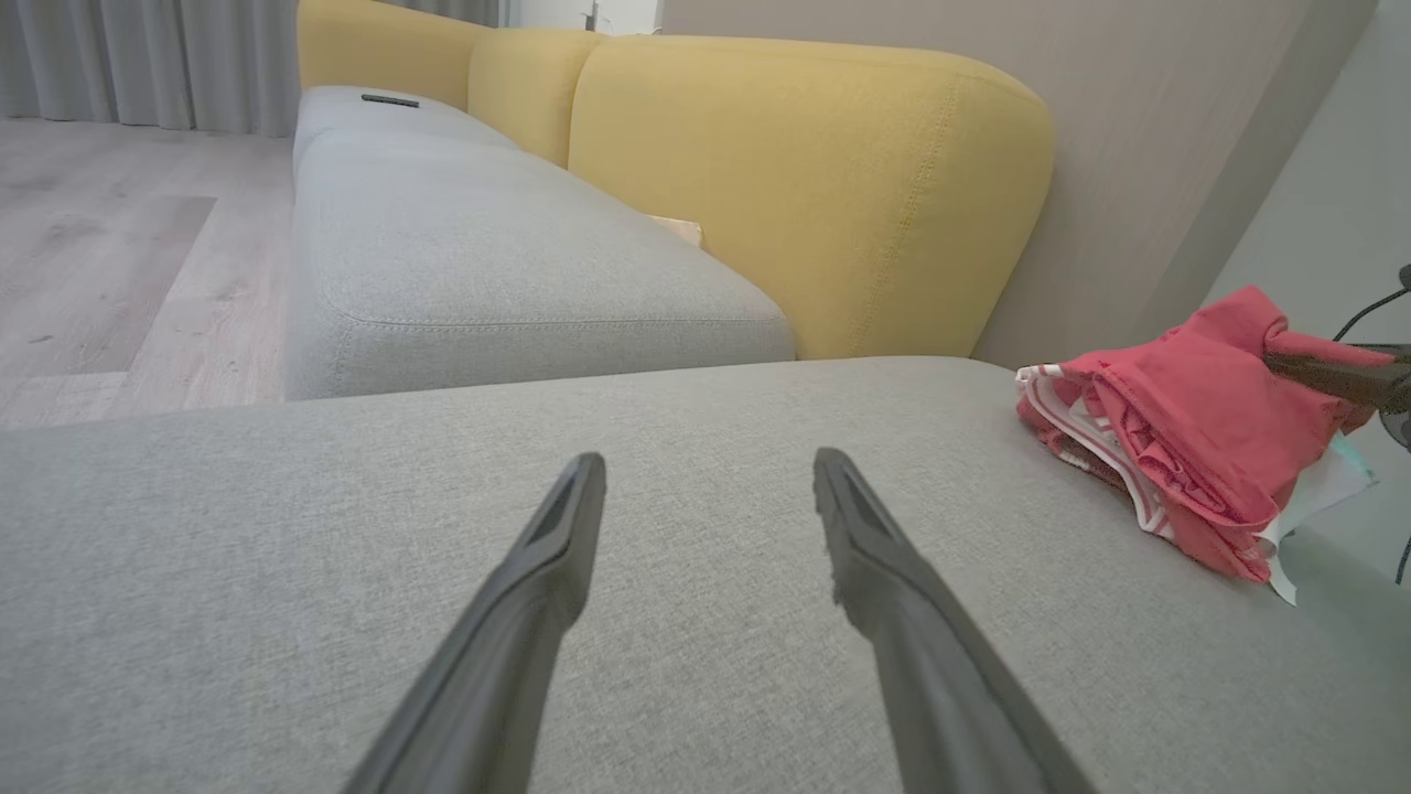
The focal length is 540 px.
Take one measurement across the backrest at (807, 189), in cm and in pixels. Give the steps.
Actual span ≈ 43.6 cm
Edges: (797, 344), (818, 43)
Span in the image = sqrt((818 - 797)^2 + (344 - 43)^2) = 302 px
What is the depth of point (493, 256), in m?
0.575
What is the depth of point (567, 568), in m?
0.081
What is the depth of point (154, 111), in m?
2.394
